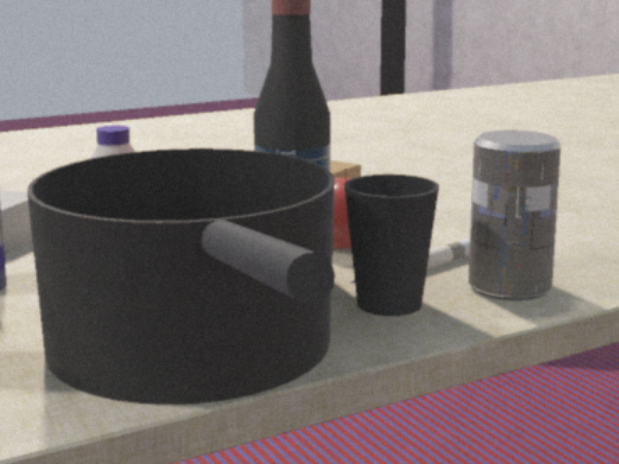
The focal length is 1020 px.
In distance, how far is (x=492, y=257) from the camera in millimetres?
773

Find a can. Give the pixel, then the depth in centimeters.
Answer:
(513, 213), 75.7 centimeters

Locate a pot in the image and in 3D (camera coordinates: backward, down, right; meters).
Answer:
[167,279], at (-0.593, 0.027, -0.082)

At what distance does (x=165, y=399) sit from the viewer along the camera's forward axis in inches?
24.28

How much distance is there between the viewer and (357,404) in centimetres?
66.6

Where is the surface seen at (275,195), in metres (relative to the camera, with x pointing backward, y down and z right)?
(-0.759, -0.027, -0.025)

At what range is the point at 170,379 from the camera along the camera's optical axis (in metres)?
0.61

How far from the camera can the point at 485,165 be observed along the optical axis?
76.0 cm

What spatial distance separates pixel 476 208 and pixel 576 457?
1.25m

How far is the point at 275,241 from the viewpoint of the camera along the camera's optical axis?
18.64 inches

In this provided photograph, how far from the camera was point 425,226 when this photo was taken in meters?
0.73

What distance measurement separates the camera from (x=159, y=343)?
0.60m

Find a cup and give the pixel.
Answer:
[391, 240]

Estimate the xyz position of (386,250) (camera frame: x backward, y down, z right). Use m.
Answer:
(-0.731, 0.013, 0.056)

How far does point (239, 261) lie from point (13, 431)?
18.6 cm
